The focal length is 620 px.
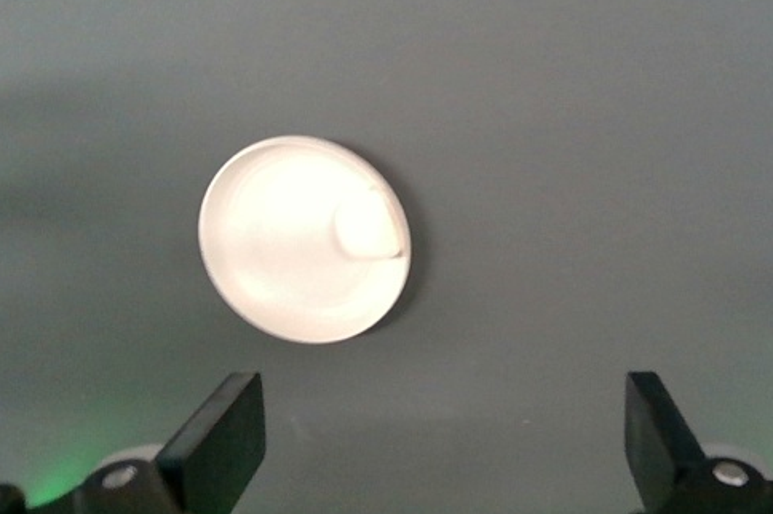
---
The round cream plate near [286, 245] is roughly 0.20m across.
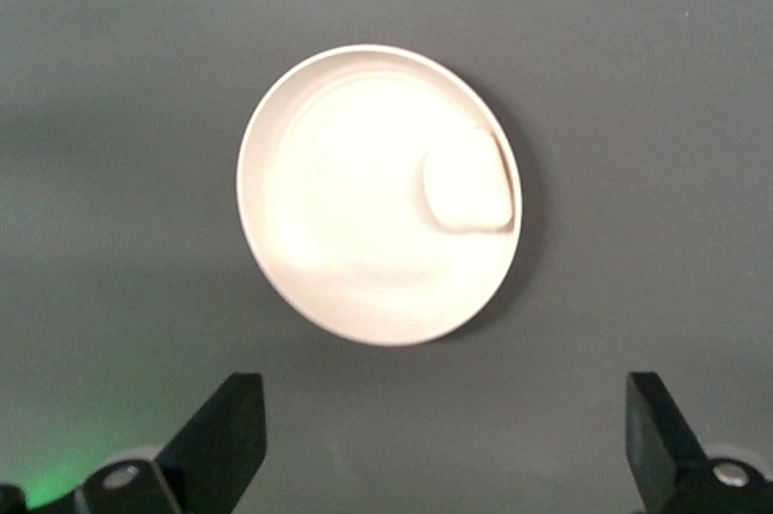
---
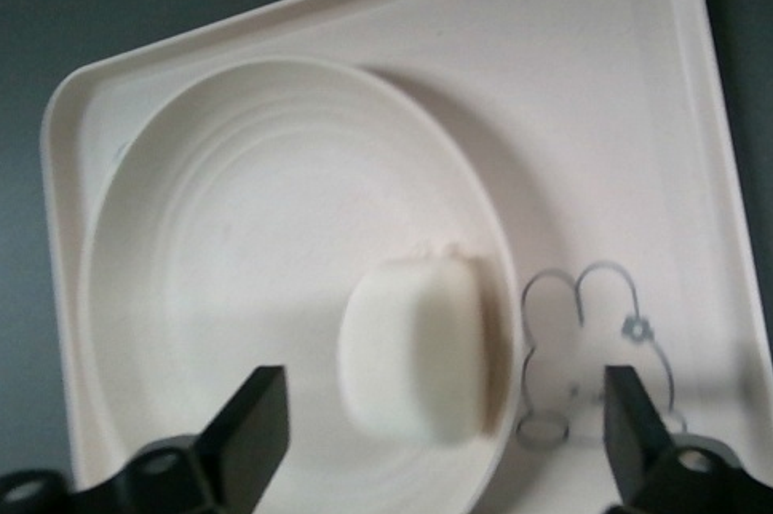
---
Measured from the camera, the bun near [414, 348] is 0.23m away.
